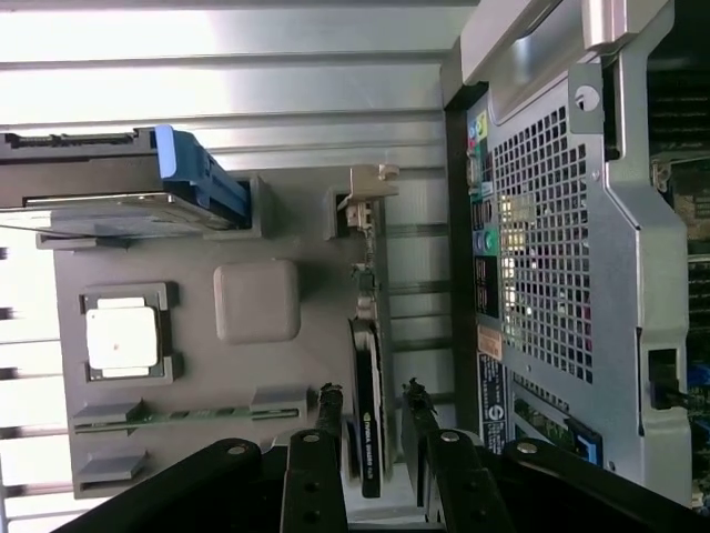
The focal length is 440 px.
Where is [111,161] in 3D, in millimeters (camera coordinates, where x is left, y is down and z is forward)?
(77, -35, 138)

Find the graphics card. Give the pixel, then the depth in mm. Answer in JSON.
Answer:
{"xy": [368, 433], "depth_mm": 223}

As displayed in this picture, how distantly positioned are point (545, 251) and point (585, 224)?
35 mm

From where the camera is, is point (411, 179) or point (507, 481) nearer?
point (507, 481)

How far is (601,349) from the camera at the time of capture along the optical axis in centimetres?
15.8

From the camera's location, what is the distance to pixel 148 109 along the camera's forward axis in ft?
0.950

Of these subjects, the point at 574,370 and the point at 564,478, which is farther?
the point at 574,370

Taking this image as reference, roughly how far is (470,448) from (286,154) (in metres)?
0.240

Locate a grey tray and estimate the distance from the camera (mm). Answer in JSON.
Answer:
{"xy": [222, 378], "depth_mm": 292}

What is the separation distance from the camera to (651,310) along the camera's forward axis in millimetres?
138

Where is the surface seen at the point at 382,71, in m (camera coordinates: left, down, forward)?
(-0.019, -0.136, 0.297)

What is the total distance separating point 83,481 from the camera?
0.873 feet

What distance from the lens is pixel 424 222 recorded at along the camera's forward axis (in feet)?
0.993

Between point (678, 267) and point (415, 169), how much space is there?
7.37 inches

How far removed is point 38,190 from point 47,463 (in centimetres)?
24.6

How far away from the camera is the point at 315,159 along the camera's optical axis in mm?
296

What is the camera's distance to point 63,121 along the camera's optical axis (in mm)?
287

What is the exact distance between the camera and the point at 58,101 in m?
0.287

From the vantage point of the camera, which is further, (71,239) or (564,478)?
(71,239)
